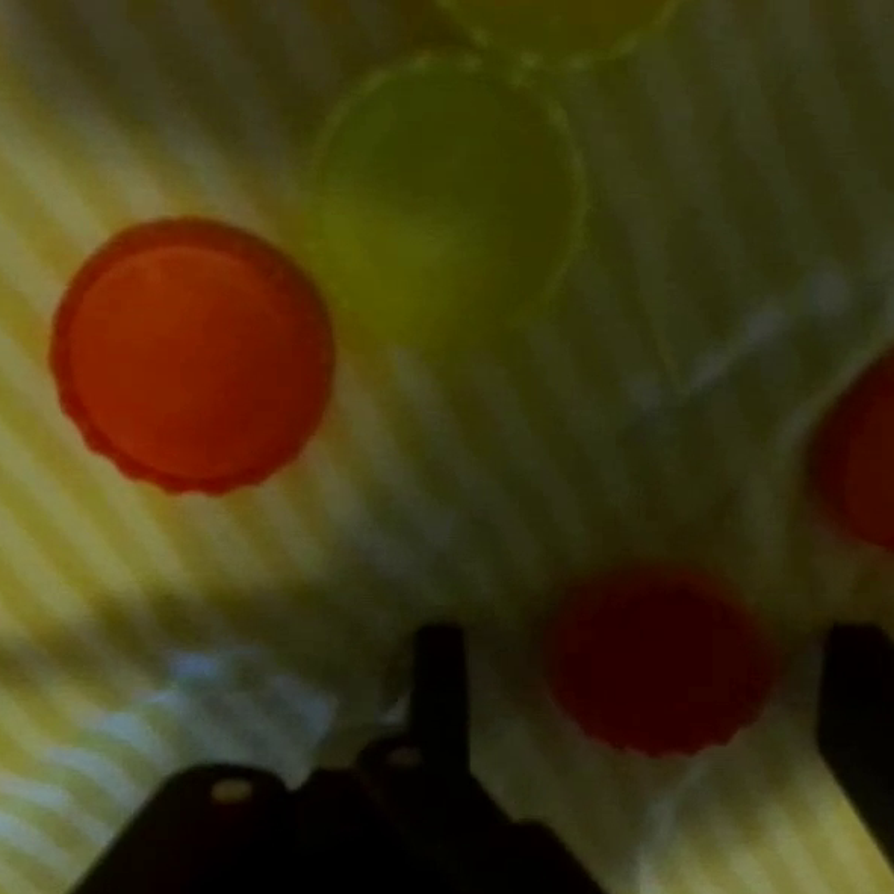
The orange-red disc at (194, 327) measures 3.2cm across.
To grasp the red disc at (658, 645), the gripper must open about 3.3cm.
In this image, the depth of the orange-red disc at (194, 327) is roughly 12.8cm.
